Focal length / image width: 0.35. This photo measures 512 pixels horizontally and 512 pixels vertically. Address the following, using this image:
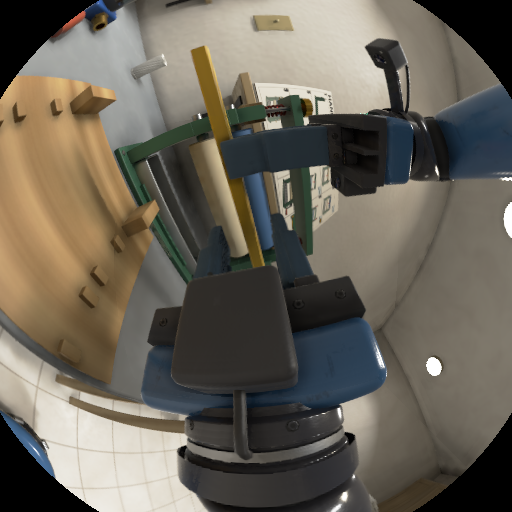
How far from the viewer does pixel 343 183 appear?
0.13m

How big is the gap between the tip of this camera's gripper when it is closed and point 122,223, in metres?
0.15

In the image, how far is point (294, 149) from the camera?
0.345ft

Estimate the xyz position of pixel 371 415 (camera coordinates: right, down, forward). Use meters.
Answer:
(1.381, 1.907, 1.233)

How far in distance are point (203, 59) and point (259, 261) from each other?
0.19 m

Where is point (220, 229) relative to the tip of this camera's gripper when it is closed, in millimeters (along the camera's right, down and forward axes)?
(-23, -1, -13)

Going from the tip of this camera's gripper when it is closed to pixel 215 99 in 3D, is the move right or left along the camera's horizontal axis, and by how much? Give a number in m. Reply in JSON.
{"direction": "left", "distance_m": 0.021}

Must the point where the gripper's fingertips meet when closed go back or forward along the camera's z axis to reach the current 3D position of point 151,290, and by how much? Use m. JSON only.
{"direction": "forward", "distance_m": 0.045}

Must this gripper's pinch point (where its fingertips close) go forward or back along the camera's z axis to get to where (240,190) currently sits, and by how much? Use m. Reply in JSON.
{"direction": "back", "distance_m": 0.020}

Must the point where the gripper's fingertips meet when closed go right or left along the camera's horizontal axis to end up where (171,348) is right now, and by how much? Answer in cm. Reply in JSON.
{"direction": "left", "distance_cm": 2.8}

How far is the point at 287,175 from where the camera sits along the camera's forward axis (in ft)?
1.22

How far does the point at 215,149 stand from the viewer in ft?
0.69

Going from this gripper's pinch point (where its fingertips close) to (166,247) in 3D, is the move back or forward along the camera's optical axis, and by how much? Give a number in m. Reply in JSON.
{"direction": "forward", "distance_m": 0.107}

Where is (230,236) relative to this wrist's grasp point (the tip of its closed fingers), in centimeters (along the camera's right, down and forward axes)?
(-3.7, -1.3, 14.5)

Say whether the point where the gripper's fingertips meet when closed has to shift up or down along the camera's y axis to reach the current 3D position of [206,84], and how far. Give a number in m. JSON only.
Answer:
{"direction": "up", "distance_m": 0.095}

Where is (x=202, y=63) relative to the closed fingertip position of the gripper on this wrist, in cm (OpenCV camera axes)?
(-3.0, -10.9, -8.9)

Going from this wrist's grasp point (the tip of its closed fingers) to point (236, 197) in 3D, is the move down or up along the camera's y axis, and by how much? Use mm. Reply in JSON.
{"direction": "up", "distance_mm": 27}

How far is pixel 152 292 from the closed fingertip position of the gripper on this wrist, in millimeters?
150
